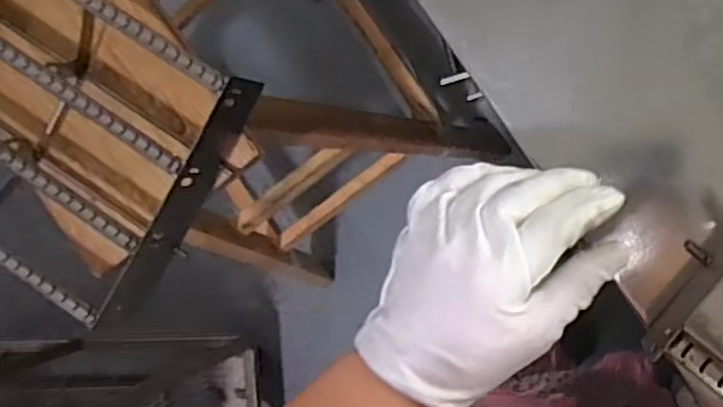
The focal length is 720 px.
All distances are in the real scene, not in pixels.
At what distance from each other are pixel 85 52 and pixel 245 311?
0.75 metres

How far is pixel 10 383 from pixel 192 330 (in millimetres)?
317

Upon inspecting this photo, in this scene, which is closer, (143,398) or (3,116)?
(3,116)

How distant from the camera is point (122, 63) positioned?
70.8cm

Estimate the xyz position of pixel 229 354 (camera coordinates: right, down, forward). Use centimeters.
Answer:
(-21.5, 26.3, 131.5)

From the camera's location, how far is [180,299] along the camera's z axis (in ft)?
4.08

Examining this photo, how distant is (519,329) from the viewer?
1.044 feet

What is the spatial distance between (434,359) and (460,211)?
0.07 m

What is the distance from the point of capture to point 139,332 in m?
1.15

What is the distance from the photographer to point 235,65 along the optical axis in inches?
55.60

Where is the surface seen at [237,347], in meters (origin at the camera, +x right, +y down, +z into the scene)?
(-0.198, 0.246, 1.291)

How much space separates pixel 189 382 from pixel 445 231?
97.8 centimetres

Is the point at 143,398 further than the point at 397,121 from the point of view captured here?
Yes

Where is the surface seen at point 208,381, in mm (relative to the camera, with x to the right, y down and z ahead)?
(-239, 294, 1260)

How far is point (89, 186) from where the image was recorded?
72.8 cm

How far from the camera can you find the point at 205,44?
1.36 m

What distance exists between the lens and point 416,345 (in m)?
0.33

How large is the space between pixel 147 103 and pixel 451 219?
44.3 centimetres

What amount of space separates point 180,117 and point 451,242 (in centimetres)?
42.8

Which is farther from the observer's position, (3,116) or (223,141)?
(3,116)

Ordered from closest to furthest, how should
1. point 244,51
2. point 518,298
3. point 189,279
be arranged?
1. point 518,298
2. point 189,279
3. point 244,51

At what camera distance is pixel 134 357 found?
1.50 meters

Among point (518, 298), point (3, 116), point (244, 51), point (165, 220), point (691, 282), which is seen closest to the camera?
point (518, 298)
